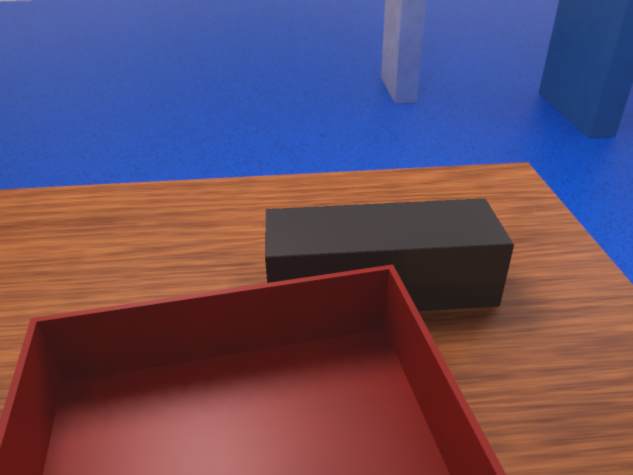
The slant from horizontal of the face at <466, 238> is 0°.
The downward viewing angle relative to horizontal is 35°.
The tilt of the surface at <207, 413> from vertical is 90°.
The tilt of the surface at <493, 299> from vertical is 0°.
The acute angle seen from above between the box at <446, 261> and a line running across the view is 4°.
